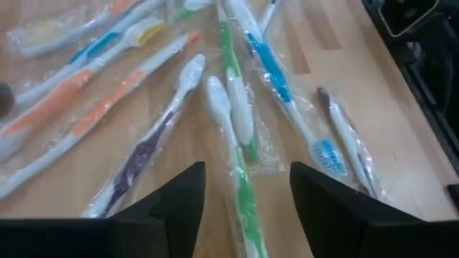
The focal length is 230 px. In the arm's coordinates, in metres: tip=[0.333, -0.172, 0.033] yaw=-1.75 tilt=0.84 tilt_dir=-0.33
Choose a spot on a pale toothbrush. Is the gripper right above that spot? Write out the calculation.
Pale toothbrush: at (217, 97)
Spot straight below the gripper: (238, 188)
Gap right in the picture ~ -0.015 m
Gap up in the picture ~ 0.059 m
Picture right, in the arm's axes = (cos(yaw), sin(yaw)) = (cos(-1.75), sin(-1.75)) = (-0.178, -0.984)
Picture up, in the arm's axes = (-sin(yaw), cos(yaw)) = (0.984, -0.178)
Move = gap right * picture right + gap up * picture up = -0.015 * (-0.178, -0.984) + 0.059 * (0.984, -0.178) = (0.061, 0.004) m
New position = tip + move = (0.333, -0.172) + (0.061, 0.004) = (0.394, -0.168) m
Length of the move = sqrt(0.061**2 + 0.004**2) = 0.061 m
Lined up (within 0.02 m)? 0.061 >= 0.02, so no
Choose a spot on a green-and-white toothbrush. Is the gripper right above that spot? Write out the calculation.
Green-and-white toothbrush: at (241, 112)
Spot straight below the gripper: (238, 188)
Gap right in the picture ~ 0.003 m
Gap up in the picture ~ 0.053 m
Picture right, in the arm's axes = (cos(yaw), sin(yaw)) = (cos(-1.75), sin(-1.75)) = (-0.178, -0.984)
Picture up, in the arm's axes = (-sin(yaw), cos(yaw)) = (0.984, -0.178)
Move = gap right * picture right + gap up * picture up = 0.003 * (-0.178, -0.984) + 0.053 * (0.984, -0.178) = (0.052, -0.012) m
New position = tip + move = (0.333, -0.172) + (0.052, -0.012) = (0.385, -0.184) m
Length of the move = sqrt(0.052**2 + (-0.012)**2) = 0.053 m
Lined up (within 0.02 m)? 0.053 >= 0.02, so no
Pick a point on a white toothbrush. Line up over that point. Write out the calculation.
White toothbrush: at (19, 129)
Spot straight below the gripper: (238, 188)
Gap right in the picture ~ -0.126 m
Gap up in the picture ~ 0.027 m
Picture right, in the arm's axes = (cos(yaw), sin(yaw)) = (cos(-1.75), sin(-1.75)) = (-0.178, -0.984)
Picture up, in the arm's axes = (-sin(yaw), cos(yaw)) = (0.984, -0.178)
Move = gap right * picture right + gap up * picture up = -0.126 * (-0.178, -0.984) + 0.027 * (0.984, -0.178) = (0.049, 0.119) m
New position = tip + move = (0.333, -0.172) + (0.049, 0.119) = (0.382, -0.053) m
Length of the move = sqrt(0.049**2 + 0.119**2) = 0.129 m
Lined up to begin with (within 0.02 m)? 0.129 >= 0.02, so no
